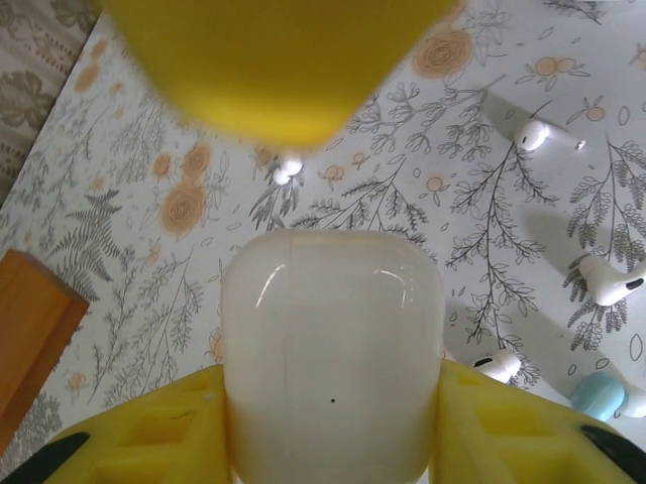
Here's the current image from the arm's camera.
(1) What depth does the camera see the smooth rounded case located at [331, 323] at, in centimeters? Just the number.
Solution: 6.9
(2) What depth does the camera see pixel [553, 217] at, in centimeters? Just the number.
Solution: 19.8
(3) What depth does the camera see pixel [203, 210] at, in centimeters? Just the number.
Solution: 30.1
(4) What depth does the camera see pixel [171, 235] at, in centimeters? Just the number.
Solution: 30.7
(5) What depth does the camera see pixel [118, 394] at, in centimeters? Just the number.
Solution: 27.5
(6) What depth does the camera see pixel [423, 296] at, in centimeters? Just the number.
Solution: 7.1
